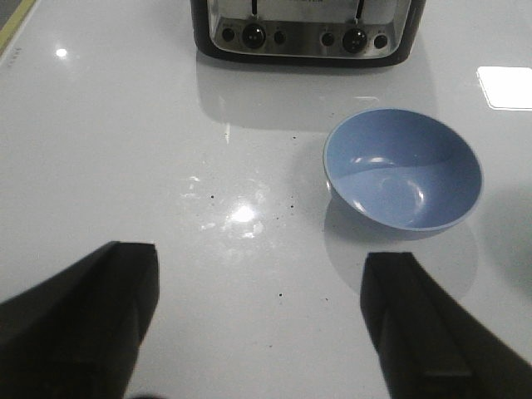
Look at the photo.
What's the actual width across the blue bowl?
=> 13.1cm.
